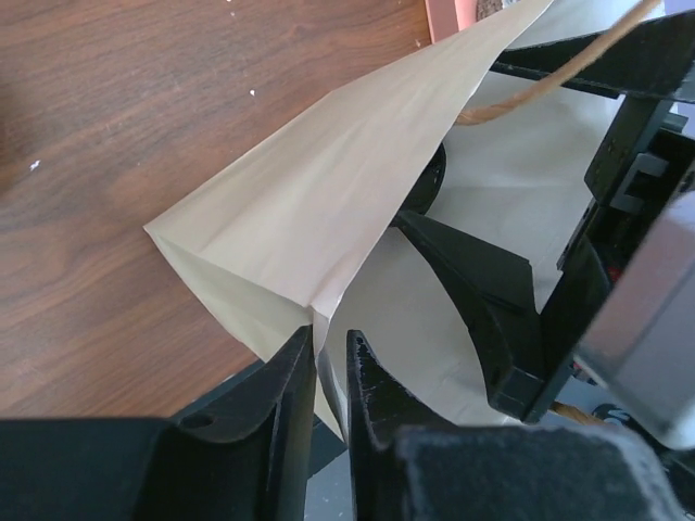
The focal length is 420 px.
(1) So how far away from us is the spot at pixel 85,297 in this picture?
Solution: 0.327 meters
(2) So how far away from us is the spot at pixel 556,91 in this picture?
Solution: 0.239 meters
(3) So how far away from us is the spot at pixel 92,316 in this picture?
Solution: 0.332 meters
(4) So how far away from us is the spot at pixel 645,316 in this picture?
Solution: 0.078 meters
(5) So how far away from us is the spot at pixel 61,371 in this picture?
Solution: 0.327 meters
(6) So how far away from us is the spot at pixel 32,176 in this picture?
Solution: 0.300 meters
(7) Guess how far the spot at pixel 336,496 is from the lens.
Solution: 0.466 meters
